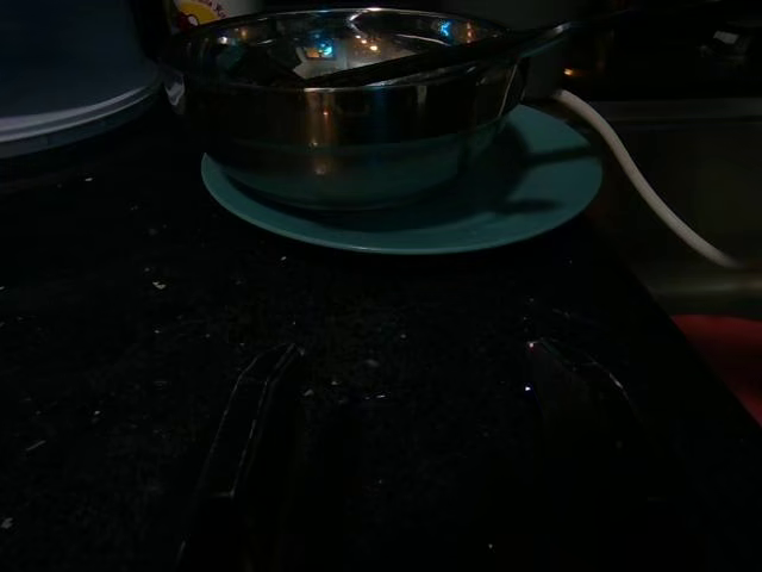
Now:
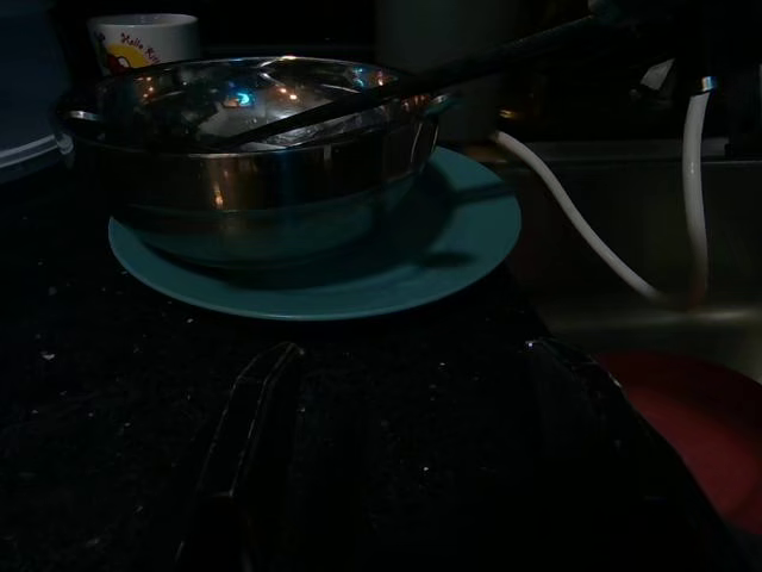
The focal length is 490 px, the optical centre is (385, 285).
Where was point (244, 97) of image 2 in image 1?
[327, 48]
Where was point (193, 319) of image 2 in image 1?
[286, 257]
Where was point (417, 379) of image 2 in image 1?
[508, 313]
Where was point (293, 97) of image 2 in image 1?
[374, 48]
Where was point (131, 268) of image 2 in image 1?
[230, 207]
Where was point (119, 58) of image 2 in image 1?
[189, 17]
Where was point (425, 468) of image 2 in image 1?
[527, 390]
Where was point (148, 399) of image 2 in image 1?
[257, 324]
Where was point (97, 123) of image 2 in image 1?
[200, 69]
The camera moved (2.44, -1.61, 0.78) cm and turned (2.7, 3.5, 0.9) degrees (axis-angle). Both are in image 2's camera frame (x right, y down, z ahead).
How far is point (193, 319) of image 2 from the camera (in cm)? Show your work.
In image 1: (286, 257)
Lens distortion: small
With the camera's turn undone = (286, 257) rotated by (-2.7, -3.5, -0.9) degrees = (254, 282)
Shift in x = 254 - 193 = 61 px
Pixels from centre = 254 - 385 = -131 px
Depth = (focal length * move right - pixels from centre * move ahead) / shift = (490 * 2.44 - (-131) * 0.78) / 61 = (1195.6 - (-102.18)) / 61 = 1297.78 / 61 = 21.3 cm
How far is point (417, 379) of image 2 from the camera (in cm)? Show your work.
In image 1: (508, 313)
Lens distortion: small
With the camera's turn undone = (508, 313) rotated by (-2.7, -3.5, -0.9) degrees = (478, 334)
Shift in x = 478 - 417 = 61 px
Pixels from centre = 478 - 385 = 93 px
Depth = (focal length * move right - pixels from centre * move ahead) / shift = (490 * 2.44 - 93 * 0.78) / 61 = (1195.6 - 72.54) / 61 = 1123.06 / 61 = 18.4 cm
